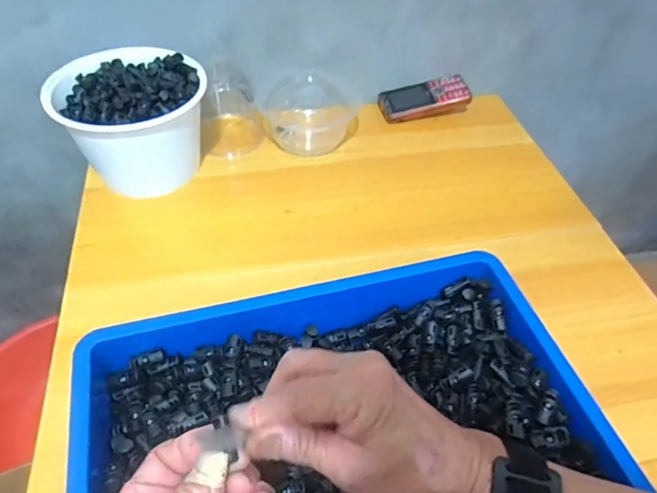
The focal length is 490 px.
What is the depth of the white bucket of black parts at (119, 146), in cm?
59.1
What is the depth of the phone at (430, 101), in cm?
72.7
